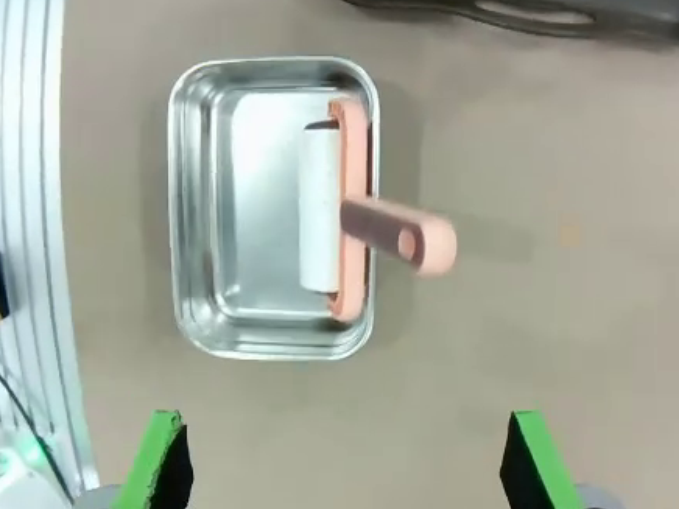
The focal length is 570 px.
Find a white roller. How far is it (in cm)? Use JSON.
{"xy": [321, 143], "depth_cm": 32.7}
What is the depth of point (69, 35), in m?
0.36
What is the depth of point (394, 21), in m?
0.35
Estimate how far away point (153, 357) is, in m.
0.42
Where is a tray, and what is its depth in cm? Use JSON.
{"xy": [239, 112], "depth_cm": 37.0}
